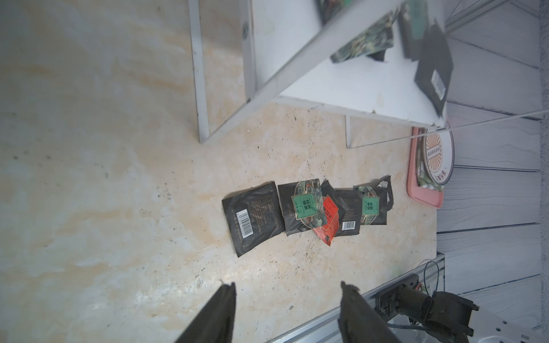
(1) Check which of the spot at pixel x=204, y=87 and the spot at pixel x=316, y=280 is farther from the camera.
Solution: spot at pixel x=316, y=280
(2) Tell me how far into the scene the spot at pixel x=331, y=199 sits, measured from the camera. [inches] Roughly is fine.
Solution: 14
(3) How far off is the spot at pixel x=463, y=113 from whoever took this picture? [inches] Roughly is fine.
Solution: 24
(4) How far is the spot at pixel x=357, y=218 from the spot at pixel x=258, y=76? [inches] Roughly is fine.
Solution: 14
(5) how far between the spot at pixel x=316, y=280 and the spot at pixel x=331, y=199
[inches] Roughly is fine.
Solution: 6
